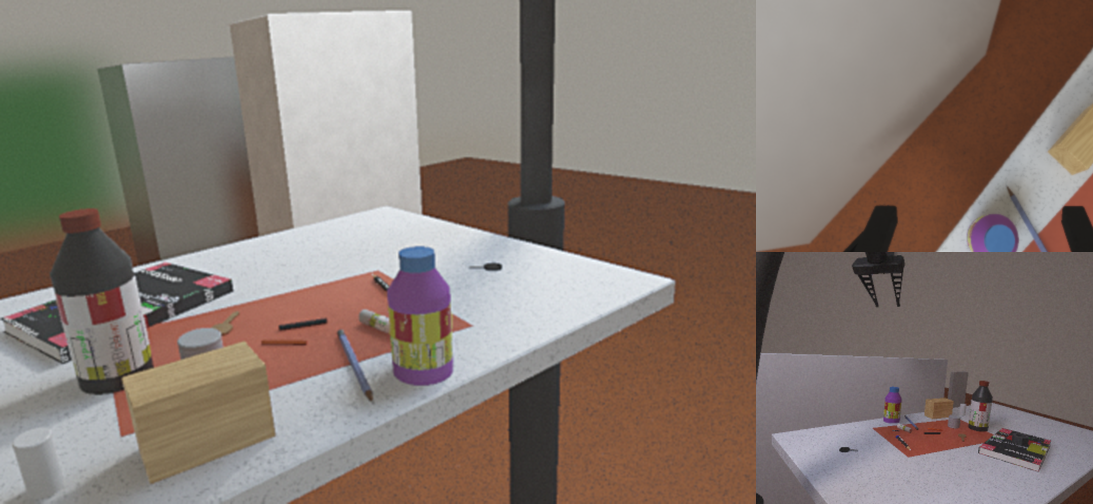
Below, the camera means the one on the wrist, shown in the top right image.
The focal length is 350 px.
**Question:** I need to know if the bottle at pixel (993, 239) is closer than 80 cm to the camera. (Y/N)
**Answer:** Y

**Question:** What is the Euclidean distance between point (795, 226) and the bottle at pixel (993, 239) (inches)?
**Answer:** Around 33.0 in, point to point.

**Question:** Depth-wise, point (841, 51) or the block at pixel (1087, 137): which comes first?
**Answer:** The block at pixel (1087, 137), I think.

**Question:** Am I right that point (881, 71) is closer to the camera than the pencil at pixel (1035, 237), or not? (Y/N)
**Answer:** N

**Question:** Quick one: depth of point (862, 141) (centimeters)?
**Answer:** Close to 101.5 cm.

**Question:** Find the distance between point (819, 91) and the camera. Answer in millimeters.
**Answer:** The camera is 645 mm from point (819, 91).

